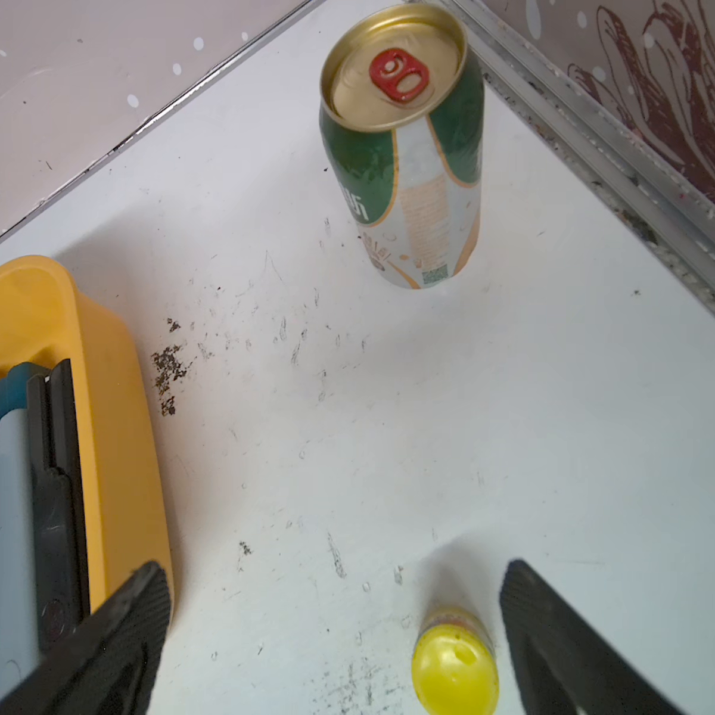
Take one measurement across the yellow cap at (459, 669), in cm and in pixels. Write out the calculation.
Physical span: about 3.2 cm
Endpoints: (412, 669), (496, 669)
Span in the image = 496 - 412 = 84 px
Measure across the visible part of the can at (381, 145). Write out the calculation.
Physical span: about 6.1 cm
Endpoints: (324, 144), (480, 147)
Span in the image = sqrt((480 - 324)^2 + (147 - 144)^2) = 156 px
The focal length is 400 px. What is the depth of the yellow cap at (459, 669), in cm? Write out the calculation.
Depth = focal length * physical span / span in the image = 400 * 3.2 / 84 = 15.2 cm
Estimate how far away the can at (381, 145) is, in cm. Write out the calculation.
Depth = focal length * physical span / span in the image = 400 * 6.1 / 156 = 15.6 cm
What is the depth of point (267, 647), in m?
0.211
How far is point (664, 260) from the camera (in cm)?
21.7
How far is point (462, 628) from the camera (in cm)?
16.3
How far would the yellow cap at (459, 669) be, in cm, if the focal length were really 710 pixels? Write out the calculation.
Depth = focal length * physical span / span in the image = 710 * 3.2 / 84 = 27.0 cm
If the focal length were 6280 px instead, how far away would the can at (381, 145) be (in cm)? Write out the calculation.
Depth = focal length * physical span / span in the image = 6280 * 6.1 / 156 = 245.6 cm
